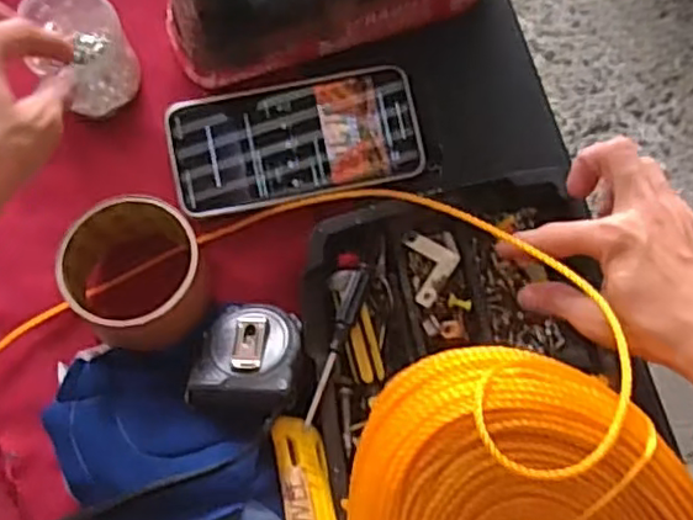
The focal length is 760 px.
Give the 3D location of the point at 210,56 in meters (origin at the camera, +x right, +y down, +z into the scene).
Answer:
(-0.084, -0.122, 0.467)

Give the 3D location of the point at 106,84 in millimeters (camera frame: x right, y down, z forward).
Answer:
(-157, -113, 494)

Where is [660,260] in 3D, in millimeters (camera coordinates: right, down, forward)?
(156, 2, 393)

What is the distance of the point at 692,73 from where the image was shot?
4.527ft

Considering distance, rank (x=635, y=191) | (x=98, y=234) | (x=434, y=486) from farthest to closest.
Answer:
(x=98, y=234), (x=635, y=191), (x=434, y=486)

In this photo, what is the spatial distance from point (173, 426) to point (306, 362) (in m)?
0.086

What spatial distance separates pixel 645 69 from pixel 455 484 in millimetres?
1203

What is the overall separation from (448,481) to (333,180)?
0.221 m

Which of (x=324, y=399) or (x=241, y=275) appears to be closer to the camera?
(x=324, y=399)

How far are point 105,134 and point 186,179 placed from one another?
6.9cm

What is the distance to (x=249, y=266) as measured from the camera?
48.6cm

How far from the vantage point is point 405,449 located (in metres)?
0.346

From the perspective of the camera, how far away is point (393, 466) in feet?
1.137

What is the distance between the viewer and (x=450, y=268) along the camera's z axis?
476mm

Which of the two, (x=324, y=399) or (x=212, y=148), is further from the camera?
(x=212, y=148)

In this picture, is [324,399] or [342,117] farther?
[342,117]

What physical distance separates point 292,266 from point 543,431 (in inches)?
8.07

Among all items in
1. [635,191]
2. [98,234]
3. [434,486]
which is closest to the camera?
[434,486]

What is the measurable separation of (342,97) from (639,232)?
8.11 inches

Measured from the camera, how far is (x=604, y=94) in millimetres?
1352

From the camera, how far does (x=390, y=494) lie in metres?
0.346

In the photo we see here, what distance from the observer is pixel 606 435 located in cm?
34.2

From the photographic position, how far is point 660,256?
395 millimetres
